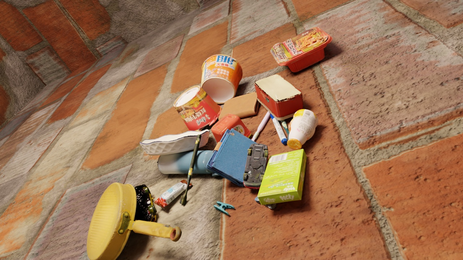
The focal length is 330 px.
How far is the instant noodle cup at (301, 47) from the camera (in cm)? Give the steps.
Opposite edges: (276, 61), (331, 38)
Real span across the view ≈ 20.4 cm
Span in pixels = √((331 − 276)² + (61 − 38)²) = 60 px
Distance from the camera = focal length × real span / span in pixels = 330 × 20.4 / 60 = 112.2 cm
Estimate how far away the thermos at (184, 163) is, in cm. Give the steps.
Opposite edges: (157, 163), (208, 161)
Real span across the view ≈ 14.2 cm
Span in pixels = √((208 − 157)² + (163 − 161)²) = 51 px
Distance from the camera = focal length × real span / span in pixels = 330 × 14.2 / 51 = 91.9 cm
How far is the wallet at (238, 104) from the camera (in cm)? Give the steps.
Opposite edges: (220, 112), (258, 103)
Real span across the view ≈ 12.6 cm
Span in pixels = √((258 − 220)² + (112 − 103)²) = 39 px
Distance from the camera = focal length × real span / span in pixels = 330 × 12.6 / 39 = 106.6 cm
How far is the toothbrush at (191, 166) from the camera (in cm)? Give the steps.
Opposite edges: (200, 134), (182, 205)
Real span across the view ≈ 18.9 cm
Span in pixels = √((200 − 182)² + (205 − 134)²) = 73 px
Distance from the camera = focal length × real span / span in pixels = 330 × 18.9 / 73 = 85.4 cm
